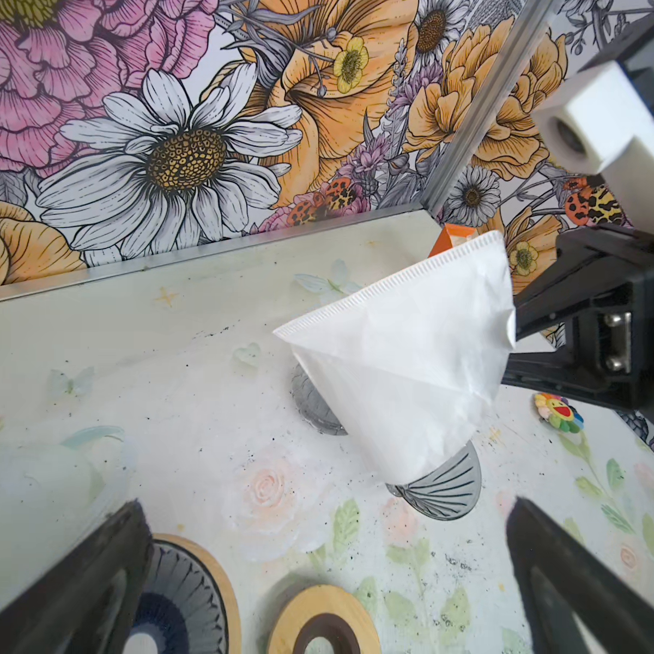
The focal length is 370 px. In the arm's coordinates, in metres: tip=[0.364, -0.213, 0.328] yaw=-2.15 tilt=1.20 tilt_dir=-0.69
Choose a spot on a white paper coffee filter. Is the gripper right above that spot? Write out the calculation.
White paper coffee filter: pixel (403, 352)
Spot straight below the gripper: (227, 624)
Offset right in the picture ≈ 0.048 m
Offset up in the picture ≈ 0.080 m
Picture right, in the arm's axes = (cos(yaw), sin(yaw)) = (cos(-2.15), sin(-2.15)) = (-0.547, -0.837)
Picture up, in the arm's axes = (-sin(yaw), cos(yaw)) = (0.837, -0.547)
Move = offset right × picture right + offset up × picture up = 0.048 × (-0.547, -0.837) + 0.080 × (0.837, -0.547) = (0.041, -0.084) m
Target = tip + move = (0.364, -0.213) + (0.041, -0.084) = (0.405, -0.297) m
Length of the move = √(0.041² + (-0.084)²) = 0.093 m
Lined up (within 0.02 m)? 0.093 ≥ 0.02, so no
